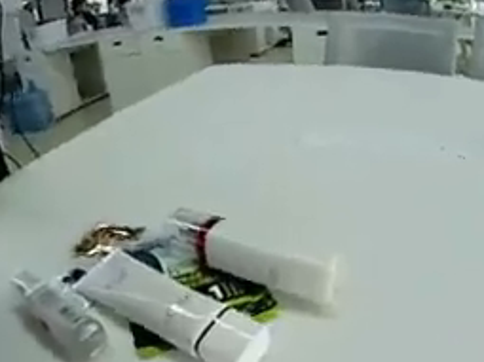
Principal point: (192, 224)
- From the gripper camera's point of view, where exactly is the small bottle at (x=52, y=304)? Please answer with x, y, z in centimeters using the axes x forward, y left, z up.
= (31.5, 11.1, -7.1)
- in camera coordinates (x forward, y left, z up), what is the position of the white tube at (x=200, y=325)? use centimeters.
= (27.2, -1.0, -7.4)
